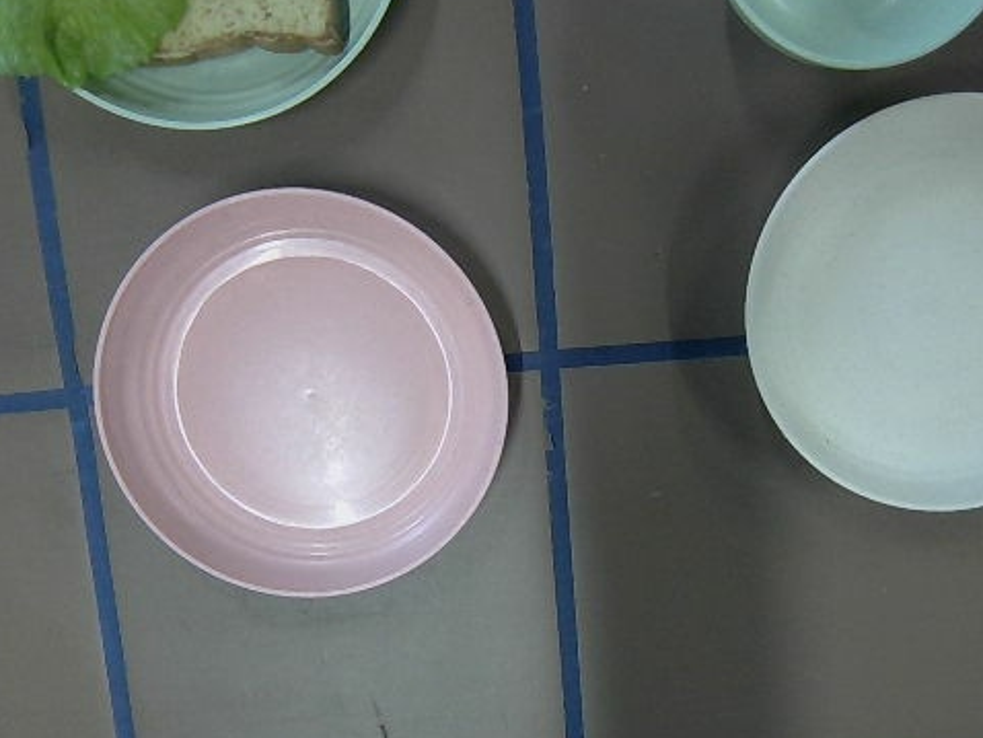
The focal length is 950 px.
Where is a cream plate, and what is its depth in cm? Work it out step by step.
Position in the image: (953, 299)
Edge pixels: (952, 93), (952, 510)
Size in the image = 510 − 93 = 417 px
Actual size ≈ 20.2 cm
Depth = focal length × actual size / size in the image = 950 × 20.2 / 417 = 46.0 cm
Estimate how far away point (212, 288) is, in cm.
48.0
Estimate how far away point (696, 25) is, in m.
0.465
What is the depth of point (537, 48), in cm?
46.6
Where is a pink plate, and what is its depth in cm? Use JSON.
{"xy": [301, 387], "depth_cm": 49.1}
